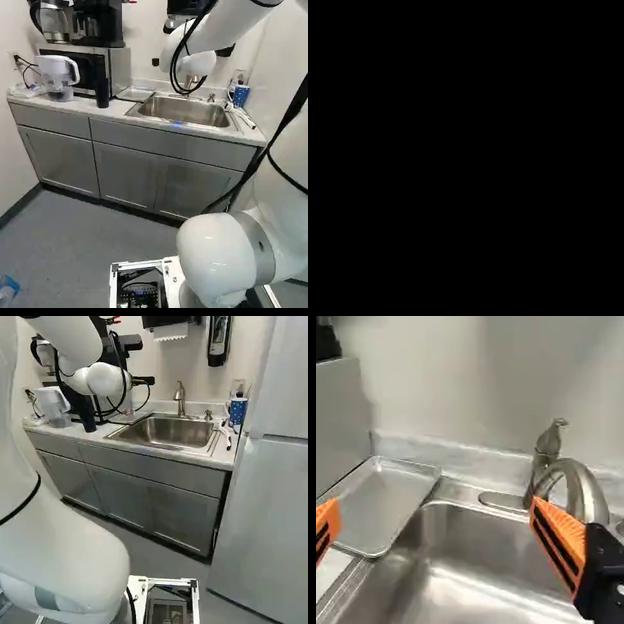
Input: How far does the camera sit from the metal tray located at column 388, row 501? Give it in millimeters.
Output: Approx. 557 millimetres
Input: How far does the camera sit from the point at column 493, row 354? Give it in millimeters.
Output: Approx. 532 millimetres
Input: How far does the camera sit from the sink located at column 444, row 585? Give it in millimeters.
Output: Approx. 607 millimetres
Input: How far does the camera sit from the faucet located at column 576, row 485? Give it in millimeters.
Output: Approx. 342 millimetres
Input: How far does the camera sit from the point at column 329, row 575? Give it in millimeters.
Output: Approx. 398 millimetres
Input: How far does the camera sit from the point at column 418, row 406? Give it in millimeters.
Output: Approx. 637 millimetres
